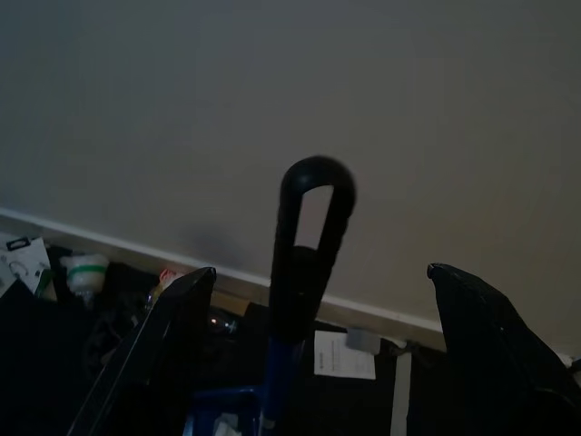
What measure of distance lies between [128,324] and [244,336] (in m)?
0.245

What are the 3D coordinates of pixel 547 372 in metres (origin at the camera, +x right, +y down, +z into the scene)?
(0.047, 0.028, 0.067)

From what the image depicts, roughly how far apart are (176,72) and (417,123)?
1.012 ft

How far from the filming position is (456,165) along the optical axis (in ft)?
1.531

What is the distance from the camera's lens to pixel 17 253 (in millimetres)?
855

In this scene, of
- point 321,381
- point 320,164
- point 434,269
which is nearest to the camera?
point 320,164

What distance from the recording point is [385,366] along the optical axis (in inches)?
30.87

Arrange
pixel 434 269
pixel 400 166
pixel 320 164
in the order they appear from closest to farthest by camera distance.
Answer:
pixel 320 164, pixel 434 269, pixel 400 166

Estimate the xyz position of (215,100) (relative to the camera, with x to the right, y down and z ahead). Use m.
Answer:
(-0.097, -0.154, 0.487)

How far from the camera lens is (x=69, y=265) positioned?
819 millimetres

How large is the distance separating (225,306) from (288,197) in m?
0.770

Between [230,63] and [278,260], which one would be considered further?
[230,63]

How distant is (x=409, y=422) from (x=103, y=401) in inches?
31.38

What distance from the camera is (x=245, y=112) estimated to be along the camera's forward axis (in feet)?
1.602

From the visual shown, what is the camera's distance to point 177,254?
809 millimetres

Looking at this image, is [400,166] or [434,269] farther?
[400,166]

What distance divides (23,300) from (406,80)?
35.25 inches

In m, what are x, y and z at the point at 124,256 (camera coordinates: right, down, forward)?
(-0.377, 0.092, 0.846)

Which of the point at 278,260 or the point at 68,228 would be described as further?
the point at 68,228

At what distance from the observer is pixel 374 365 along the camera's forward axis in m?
0.782

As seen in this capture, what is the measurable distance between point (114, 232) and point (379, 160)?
0.606 m

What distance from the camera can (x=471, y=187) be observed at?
48.5cm

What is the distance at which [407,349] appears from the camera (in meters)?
0.805
